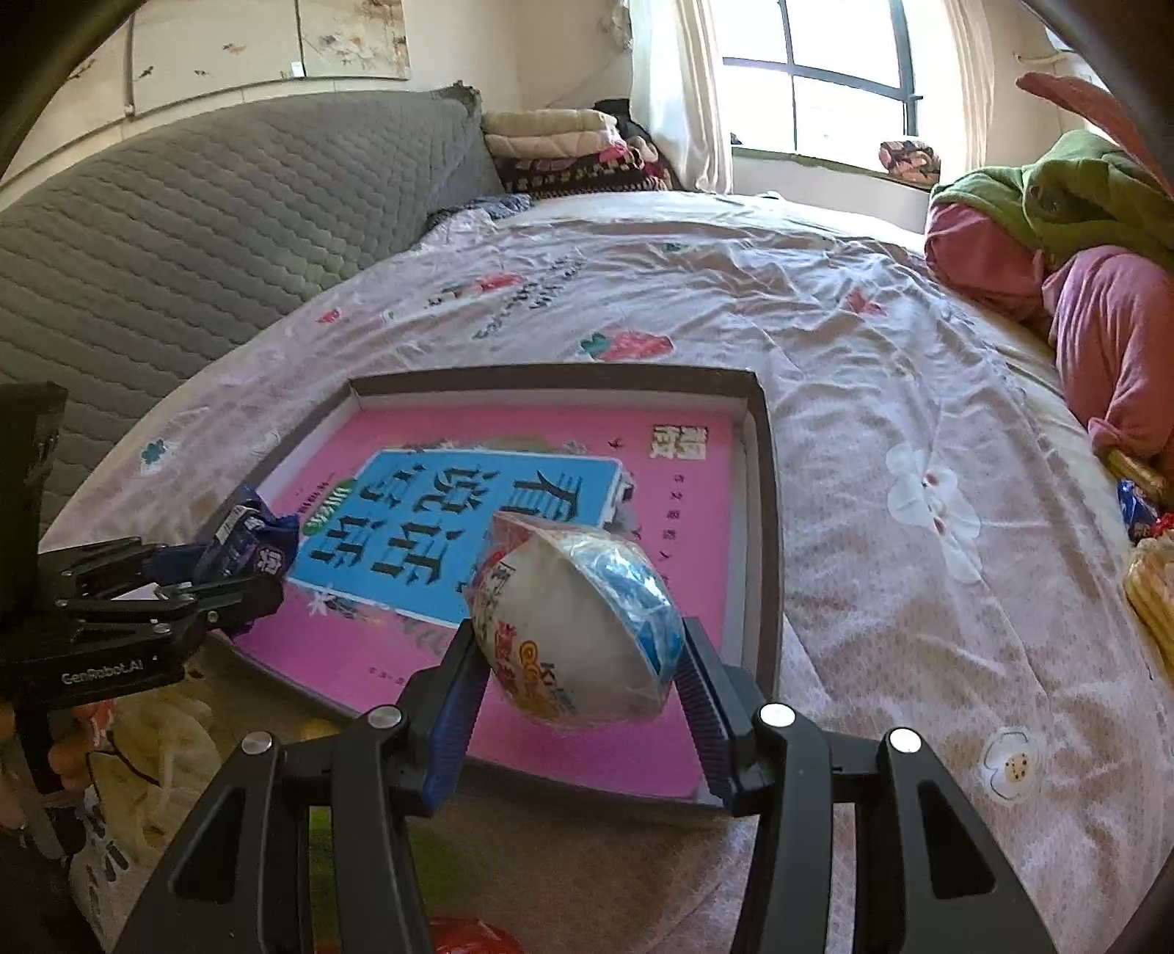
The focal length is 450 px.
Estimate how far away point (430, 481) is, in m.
0.246
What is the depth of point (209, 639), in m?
0.149
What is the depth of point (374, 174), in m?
0.842
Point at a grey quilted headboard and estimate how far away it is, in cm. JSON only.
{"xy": [250, 243], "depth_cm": 58.6}
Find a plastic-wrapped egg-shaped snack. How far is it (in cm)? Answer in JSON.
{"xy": [577, 624], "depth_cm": 8.8}
